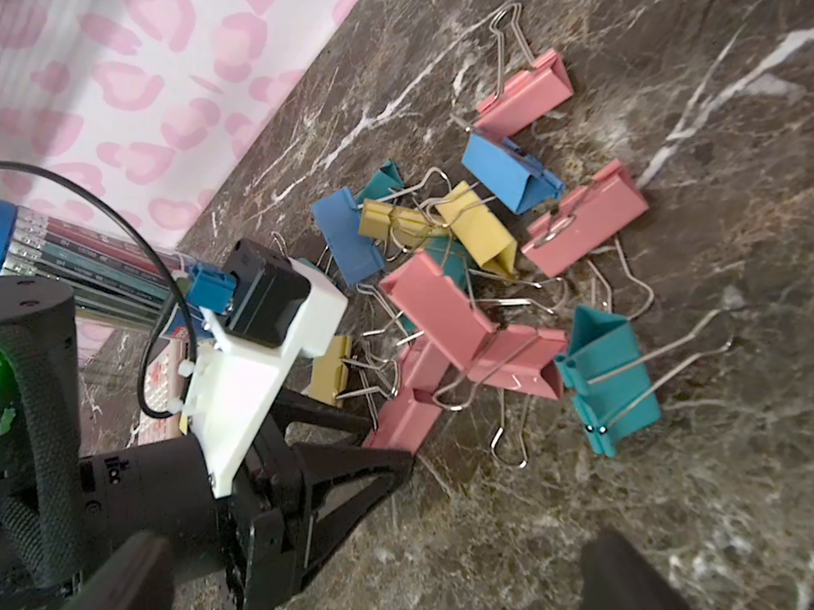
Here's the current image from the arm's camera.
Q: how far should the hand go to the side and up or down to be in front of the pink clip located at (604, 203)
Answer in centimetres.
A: Right 9.8 cm / up 0.2 cm.
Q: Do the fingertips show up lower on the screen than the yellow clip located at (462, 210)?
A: Yes.
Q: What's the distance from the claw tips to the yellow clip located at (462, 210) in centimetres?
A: 20.4 cm.
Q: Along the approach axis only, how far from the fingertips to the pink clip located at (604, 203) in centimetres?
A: 15.3 cm.
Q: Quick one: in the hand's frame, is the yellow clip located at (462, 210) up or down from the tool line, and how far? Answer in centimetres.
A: Down 2.0 cm.
